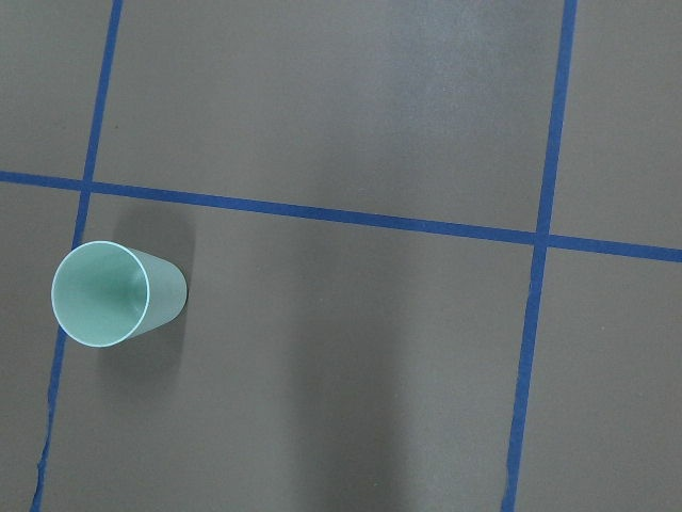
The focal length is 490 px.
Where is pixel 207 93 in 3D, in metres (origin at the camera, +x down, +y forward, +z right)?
(-0.144, 0.441, -0.120)

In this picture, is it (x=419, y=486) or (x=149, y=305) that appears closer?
(x=149, y=305)

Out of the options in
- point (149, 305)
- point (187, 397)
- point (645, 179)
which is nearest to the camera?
point (149, 305)

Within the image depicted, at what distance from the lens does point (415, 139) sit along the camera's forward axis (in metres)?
0.41

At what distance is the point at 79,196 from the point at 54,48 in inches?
5.78

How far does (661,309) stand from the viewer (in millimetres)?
377

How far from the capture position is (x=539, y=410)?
15.18 inches

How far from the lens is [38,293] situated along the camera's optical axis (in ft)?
1.49

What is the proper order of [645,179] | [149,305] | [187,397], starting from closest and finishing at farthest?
[149,305], [645,179], [187,397]

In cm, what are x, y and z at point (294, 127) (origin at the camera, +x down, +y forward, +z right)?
(-11.0, 42.7, -4.0)

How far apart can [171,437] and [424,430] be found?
218 mm

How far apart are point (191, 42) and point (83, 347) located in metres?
0.29

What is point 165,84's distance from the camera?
44.7 centimetres

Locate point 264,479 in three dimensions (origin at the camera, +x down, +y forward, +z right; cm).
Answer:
(19.0, 41.4, -6.4)

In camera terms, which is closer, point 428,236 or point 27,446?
point 428,236

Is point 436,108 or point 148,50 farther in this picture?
point 148,50

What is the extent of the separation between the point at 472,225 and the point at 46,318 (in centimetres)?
39.1

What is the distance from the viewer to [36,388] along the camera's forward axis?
0.45 metres

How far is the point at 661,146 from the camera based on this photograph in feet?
1.25

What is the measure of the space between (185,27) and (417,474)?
0.44 metres

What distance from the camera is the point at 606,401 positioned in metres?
0.38

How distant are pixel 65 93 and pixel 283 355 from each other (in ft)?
1.05

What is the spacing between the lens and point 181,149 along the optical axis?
1.448ft
